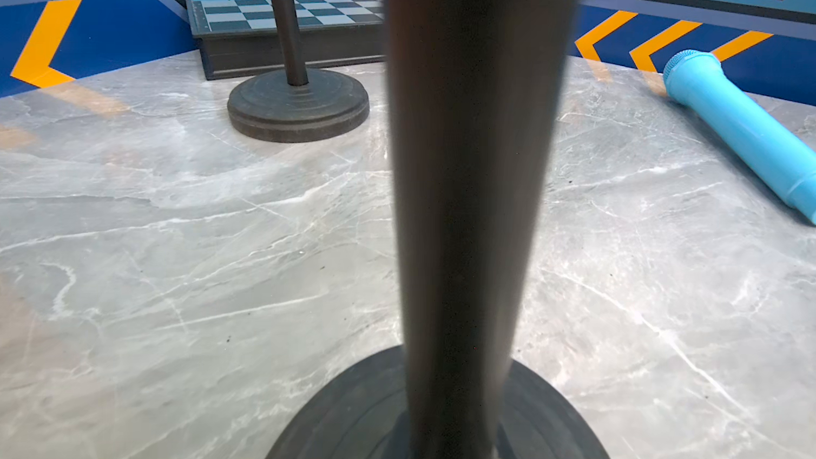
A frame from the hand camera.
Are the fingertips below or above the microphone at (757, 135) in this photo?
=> The fingertips appear below the microphone at (757, 135) in the photo.
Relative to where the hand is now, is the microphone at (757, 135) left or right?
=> It's right for the microphone at (757, 135).
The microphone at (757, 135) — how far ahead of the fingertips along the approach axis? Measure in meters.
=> About 0.218 m along the axis.
